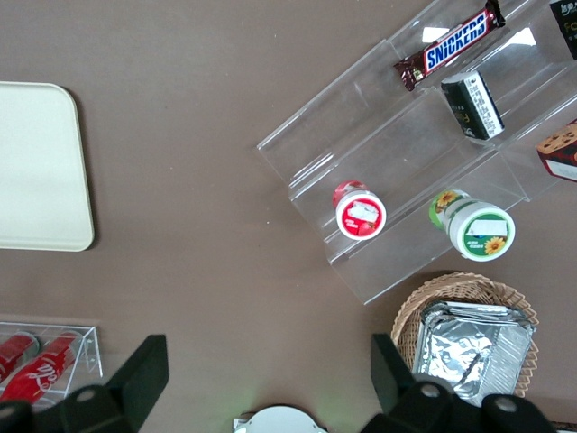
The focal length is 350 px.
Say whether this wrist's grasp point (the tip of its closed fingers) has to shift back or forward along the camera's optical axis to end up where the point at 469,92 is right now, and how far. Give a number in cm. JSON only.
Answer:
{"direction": "forward", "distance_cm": 21.6}

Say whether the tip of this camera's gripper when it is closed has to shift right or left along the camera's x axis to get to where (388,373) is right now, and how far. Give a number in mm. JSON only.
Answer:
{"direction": "right", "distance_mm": 40}

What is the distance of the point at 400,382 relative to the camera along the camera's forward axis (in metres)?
0.104

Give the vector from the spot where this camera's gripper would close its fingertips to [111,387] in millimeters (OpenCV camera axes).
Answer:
(-45, -1, -50)

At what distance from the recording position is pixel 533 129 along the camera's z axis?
0.379 m

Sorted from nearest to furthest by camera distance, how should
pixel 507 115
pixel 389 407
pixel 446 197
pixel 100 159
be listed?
pixel 389 407 < pixel 446 197 < pixel 507 115 < pixel 100 159

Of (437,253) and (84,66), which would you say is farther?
(84,66)

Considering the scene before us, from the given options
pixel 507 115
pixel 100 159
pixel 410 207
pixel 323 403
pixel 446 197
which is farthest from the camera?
pixel 323 403

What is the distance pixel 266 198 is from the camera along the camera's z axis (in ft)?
1.828

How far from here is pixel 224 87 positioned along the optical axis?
50.9 cm

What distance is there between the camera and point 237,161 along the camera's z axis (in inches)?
21.26

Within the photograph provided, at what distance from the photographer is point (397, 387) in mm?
103

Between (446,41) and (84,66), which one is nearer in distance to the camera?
(446,41)

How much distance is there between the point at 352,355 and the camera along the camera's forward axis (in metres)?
0.640

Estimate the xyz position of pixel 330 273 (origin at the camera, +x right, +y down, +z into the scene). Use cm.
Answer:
(6.4, 9.7, 59.3)

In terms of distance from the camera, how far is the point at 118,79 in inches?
20.03

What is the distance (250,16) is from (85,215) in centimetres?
40.5

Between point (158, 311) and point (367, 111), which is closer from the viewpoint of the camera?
point (367, 111)

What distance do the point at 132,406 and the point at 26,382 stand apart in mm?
552

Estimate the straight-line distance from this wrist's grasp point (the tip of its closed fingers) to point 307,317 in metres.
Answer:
0.482

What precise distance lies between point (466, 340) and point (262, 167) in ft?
1.348

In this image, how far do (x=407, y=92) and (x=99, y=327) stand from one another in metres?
0.664

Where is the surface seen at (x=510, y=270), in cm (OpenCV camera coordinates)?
(36.8, 9.0, 58.2)

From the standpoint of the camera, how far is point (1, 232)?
583mm

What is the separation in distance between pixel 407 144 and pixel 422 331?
0.290 m

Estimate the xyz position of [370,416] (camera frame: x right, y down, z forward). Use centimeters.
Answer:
(15.3, 39.3, 68.0)

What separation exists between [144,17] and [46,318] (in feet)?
1.800
